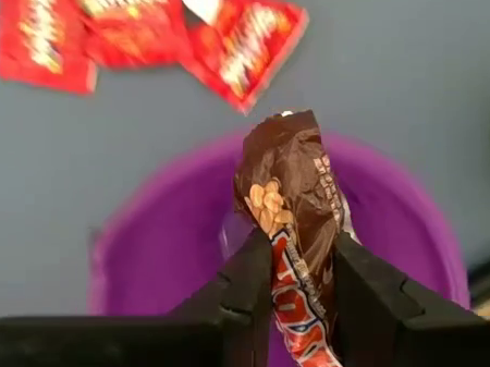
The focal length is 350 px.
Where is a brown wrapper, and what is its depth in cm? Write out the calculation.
Location: (286, 191)
Edge pixels: (262, 123), (333, 331)
Span in the image = √((333 − 262)² + (331 − 123)²) = 220 px
Real span ≈ 6.4 cm
Depth = focal length × real span ÷ span in the image = 350 × 6.4 ÷ 220 = 10.2 cm
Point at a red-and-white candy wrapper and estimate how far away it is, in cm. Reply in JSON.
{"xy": [43, 60], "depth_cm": 25.6}
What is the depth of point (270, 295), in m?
0.080
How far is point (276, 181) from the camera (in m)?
0.100
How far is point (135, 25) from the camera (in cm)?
24.5
